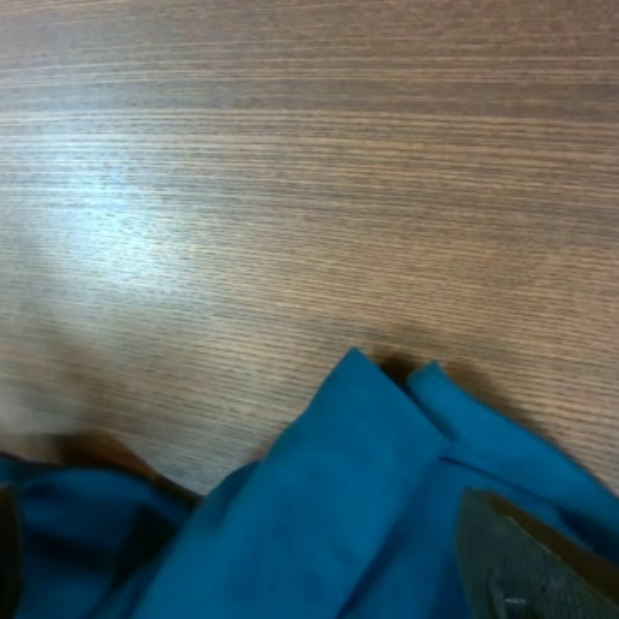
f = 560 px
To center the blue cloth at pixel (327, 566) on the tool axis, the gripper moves 29 mm right and 104 mm down.
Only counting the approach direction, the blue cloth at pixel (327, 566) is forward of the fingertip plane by 79 mm.
